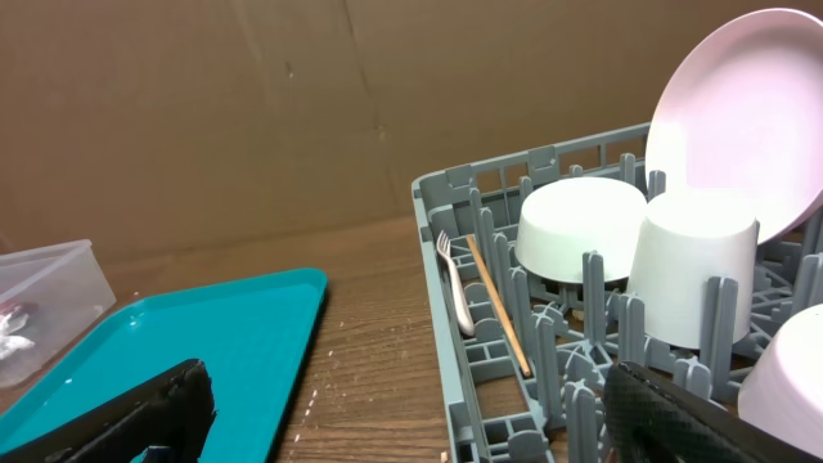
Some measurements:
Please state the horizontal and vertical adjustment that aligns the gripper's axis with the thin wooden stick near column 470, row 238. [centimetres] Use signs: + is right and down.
(7.0, 14.2)
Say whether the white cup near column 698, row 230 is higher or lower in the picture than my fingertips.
higher
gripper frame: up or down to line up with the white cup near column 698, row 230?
down
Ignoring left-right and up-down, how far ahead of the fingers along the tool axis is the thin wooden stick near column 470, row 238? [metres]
0.371
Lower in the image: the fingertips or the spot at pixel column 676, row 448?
the spot at pixel column 676, row 448
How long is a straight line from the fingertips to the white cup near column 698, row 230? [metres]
0.230
